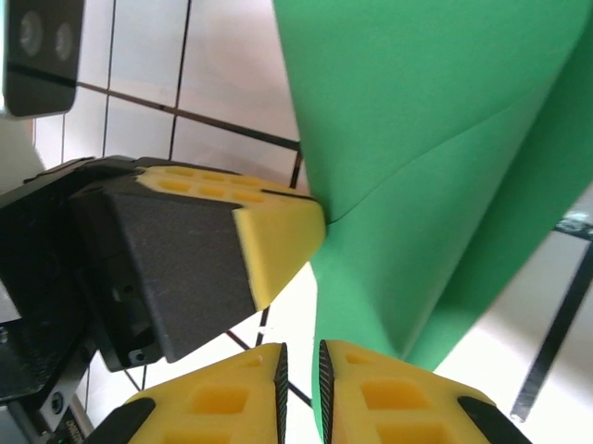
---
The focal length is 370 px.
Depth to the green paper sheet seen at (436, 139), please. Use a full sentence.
The distance between the lens and the green paper sheet seen at (436, 139) is 4.4 inches.
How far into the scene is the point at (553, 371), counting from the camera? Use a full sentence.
The scene depth at the point at (553, 371) is 3.7 inches.
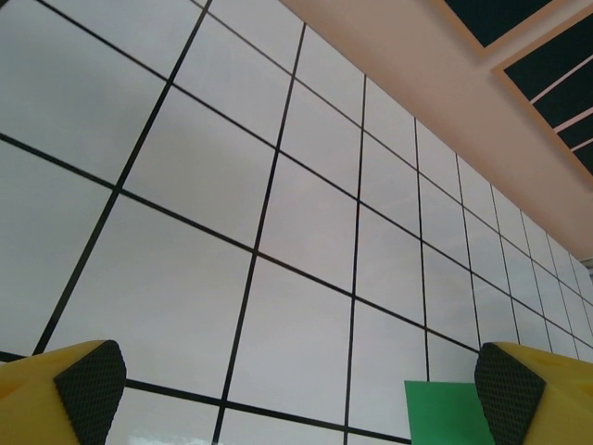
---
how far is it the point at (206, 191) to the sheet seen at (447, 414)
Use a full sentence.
Measured point to point, the point at (206, 191) and the sheet seen at (447, 414) are 11.1 inches apart.
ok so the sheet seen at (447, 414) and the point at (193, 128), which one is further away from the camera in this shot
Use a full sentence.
Between the sheet seen at (447, 414) and the point at (193, 128), the object deeper in the scene is the sheet seen at (447, 414).
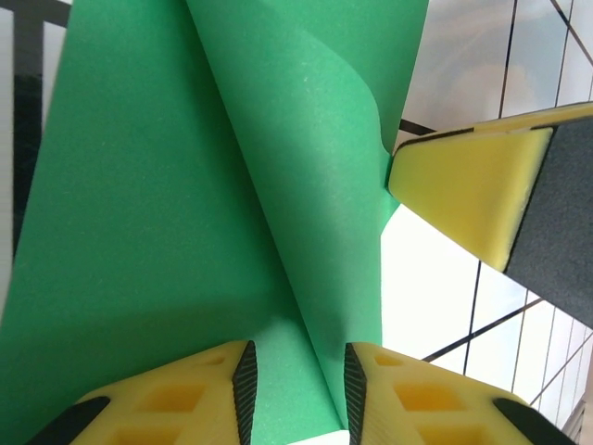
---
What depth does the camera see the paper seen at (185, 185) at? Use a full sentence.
In camera coordinates, the paper seen at (185, 185) has a depth of 3.1 inches.
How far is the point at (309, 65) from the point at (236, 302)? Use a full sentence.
Going straight from the point at (309, 65) to the point at (236, 302) covers 2.3 inches.
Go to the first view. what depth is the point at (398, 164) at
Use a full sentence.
Along the camera's viewing axis, the point at (398, 164) is 4.7 inches out.
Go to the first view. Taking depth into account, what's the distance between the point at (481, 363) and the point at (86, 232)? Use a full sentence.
Measured in 3D, the distance from the point at (481, 363) to the point at (86, 232) is 4.7 inches.
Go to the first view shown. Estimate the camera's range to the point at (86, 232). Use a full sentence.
The camera is separated from the point at (86, 232) by 4.0 inches.
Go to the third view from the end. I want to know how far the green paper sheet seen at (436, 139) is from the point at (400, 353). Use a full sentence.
The distance of the green paper sheet seen at (436, 139) from the point at (400, 353) is about 2.8 inches.
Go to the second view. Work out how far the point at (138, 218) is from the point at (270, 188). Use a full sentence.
In the real scene, the point at (138, 218) and the point at (270, 188) are separated by 4.3 inches, point to point.
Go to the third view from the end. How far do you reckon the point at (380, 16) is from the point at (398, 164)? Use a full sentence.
Going straight from the point at (380, 16) to the point at (398, 164) covers 1.9 inches.
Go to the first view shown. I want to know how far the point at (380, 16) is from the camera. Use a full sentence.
From where the picture was taken, the point at (380, 16) is about 4.7 inches away.
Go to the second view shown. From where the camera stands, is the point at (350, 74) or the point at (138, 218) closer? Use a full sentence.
Comparing the point at (350, 74) and the point at (138, 218), the smaller distance from the camera belongs to the point at (138, 218).
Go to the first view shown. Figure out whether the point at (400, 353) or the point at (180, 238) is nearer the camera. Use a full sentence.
Of the point at (400, 353) and the point at (180, 238), the one nearer the lens is the point at (180, 238).
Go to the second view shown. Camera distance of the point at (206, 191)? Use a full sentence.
The range from the camera to the point at (206, 191) is 10.1 inches.
